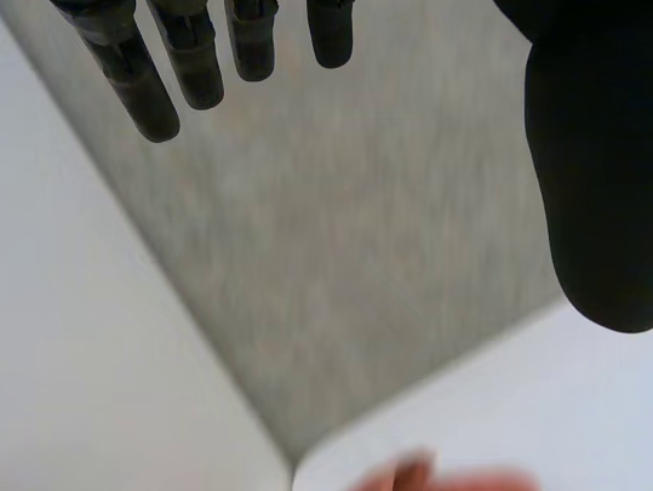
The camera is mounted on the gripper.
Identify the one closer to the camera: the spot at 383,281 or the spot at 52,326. The spot at 52,326
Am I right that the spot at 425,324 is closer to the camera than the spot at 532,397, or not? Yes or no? No
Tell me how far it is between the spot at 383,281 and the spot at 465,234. 11.9 centimetres
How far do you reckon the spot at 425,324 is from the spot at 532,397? 18.5 centimetres
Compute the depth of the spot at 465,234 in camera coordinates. 59.1 centimetres
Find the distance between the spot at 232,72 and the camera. 56.5 centimetres
